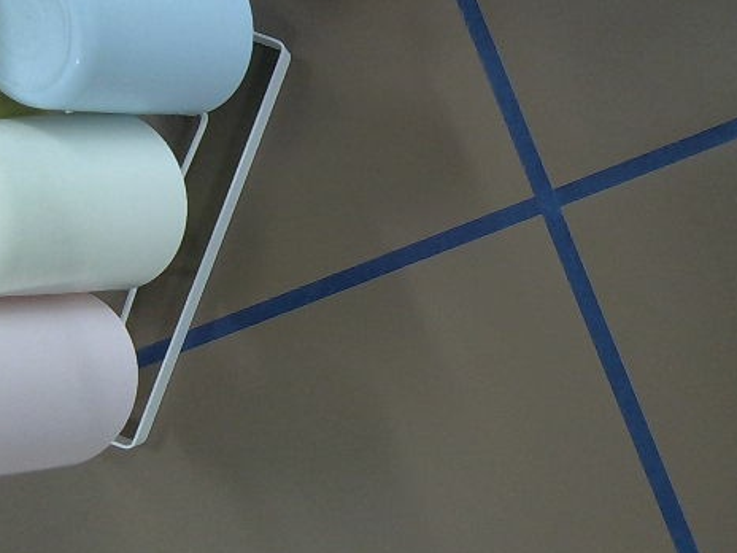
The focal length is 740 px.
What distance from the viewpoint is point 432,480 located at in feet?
1.237

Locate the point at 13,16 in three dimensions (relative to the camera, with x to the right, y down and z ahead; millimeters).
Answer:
(-118, -87, 254)

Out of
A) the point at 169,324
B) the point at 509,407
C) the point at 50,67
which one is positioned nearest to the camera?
the point at 50,67

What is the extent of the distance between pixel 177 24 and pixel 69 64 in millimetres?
44

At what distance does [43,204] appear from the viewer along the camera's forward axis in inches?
10.09

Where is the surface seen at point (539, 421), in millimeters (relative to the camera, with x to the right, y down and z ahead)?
(87, 74, 371)

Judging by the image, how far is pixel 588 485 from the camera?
366 millimetres

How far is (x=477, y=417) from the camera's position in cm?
37.6

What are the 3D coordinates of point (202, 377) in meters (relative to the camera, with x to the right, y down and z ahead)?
(-0.087, 0.053, 0.396)

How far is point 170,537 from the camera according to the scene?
39.3 centimetres

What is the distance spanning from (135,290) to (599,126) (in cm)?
25.7

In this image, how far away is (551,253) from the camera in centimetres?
37.5

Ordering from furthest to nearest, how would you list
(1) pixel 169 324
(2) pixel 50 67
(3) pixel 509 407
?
(1) pixel 169 324 > (3) pixel 509 407 > (2) pixel 50 67

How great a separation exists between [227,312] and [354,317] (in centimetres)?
6.8

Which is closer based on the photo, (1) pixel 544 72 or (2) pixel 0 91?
(2) pixel 0 91

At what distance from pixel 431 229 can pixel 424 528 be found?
0.153 meters

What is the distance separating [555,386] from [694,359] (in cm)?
7.1

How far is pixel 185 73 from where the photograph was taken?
0.288 meters

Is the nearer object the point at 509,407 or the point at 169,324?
the point at 509,407

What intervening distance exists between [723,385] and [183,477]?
0.921ft

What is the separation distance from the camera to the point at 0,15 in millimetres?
255

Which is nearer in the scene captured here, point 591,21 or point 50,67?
point 50,67

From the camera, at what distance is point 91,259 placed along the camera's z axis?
27.7 centimetres
